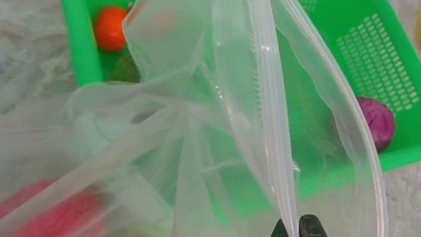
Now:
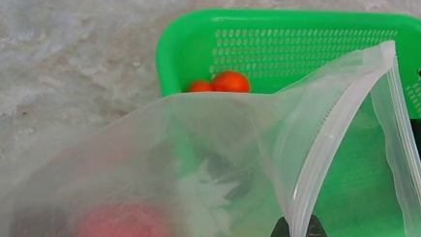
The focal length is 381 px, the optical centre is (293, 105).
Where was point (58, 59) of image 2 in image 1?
out of view
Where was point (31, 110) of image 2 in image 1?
out of view
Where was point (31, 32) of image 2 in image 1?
out of view
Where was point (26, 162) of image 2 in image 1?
out of view
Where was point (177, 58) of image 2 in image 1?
out of view
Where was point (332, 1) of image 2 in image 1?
out of view
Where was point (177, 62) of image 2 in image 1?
out of view
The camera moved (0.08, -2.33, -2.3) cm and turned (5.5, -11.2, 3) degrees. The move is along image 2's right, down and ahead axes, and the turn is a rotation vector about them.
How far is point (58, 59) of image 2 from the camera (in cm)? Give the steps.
In image 1: out of view, so can't triangulate
Depth ≈ 40.1 cm
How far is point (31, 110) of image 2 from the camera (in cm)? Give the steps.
In image 1: out of view, so can't triangulate
Depth ≈ 36.3 cm
